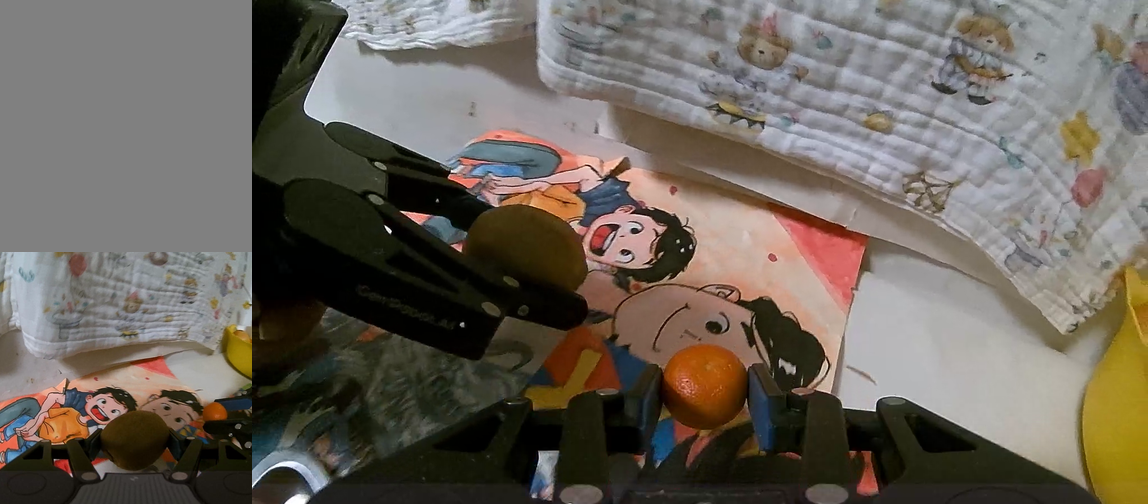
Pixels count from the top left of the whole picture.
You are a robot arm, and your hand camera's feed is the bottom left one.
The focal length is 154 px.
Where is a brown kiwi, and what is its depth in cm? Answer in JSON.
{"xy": [134, 440], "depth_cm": 11.8}
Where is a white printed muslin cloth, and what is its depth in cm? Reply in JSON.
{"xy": [125, 301], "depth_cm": 18.0}
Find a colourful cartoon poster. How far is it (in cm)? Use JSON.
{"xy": [83, 407], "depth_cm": 22.4}
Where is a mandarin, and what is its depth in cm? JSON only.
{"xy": [215, 412], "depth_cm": 16.6}
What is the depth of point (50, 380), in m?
0.23
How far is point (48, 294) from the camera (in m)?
0.10
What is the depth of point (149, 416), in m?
0.13
